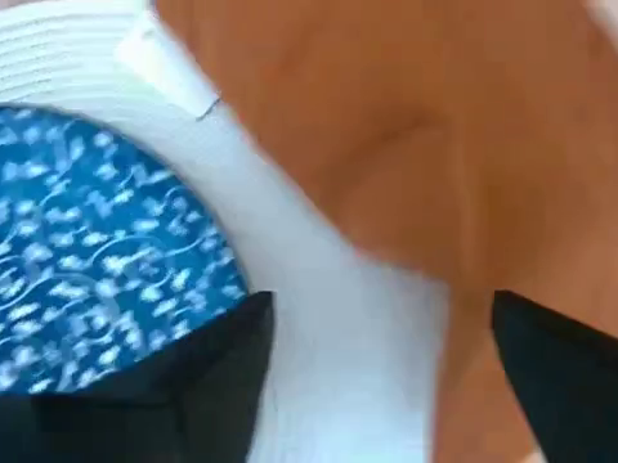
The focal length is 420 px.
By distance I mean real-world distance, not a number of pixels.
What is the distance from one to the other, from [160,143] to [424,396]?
0.527 feet

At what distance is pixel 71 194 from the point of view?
187 millimetres

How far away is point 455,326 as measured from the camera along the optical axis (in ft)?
0.581

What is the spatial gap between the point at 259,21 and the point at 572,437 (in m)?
0.192

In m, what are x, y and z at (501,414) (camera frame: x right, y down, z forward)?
(0.084, 0.080, 0.174)

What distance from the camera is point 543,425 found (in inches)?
3.15

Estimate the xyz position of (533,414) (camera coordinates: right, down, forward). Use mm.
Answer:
(48, 39, 84)

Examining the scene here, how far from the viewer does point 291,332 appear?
184 millimetres

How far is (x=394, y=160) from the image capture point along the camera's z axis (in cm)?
18.1

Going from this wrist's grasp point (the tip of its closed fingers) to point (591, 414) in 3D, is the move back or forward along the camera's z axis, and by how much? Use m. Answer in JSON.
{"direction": "back", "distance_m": 0.042}

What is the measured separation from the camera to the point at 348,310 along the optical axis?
0.182 meters

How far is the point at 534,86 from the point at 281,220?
0.422 ft

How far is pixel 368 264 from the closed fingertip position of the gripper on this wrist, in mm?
74

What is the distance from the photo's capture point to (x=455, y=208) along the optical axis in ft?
0.583

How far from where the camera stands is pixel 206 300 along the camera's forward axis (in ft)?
0.581

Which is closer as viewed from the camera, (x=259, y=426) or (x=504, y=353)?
(x=504, y=353)

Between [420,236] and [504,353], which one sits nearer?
[504,353]

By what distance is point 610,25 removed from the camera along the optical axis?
0.587 feet

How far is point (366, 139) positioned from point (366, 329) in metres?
0.084

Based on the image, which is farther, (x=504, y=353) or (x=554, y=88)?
(x=554, y=88)

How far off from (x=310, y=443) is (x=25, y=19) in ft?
0.753

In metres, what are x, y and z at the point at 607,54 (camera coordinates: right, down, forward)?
(0.136, -0.081, 0.178)

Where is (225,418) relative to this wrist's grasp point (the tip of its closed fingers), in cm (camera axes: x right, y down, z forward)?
(-3.4, 1.5, -3.2)

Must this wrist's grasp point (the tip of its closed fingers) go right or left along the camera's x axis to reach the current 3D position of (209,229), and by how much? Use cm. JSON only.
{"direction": "left", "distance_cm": 5.9}

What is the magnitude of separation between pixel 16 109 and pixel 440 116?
0.178 metres
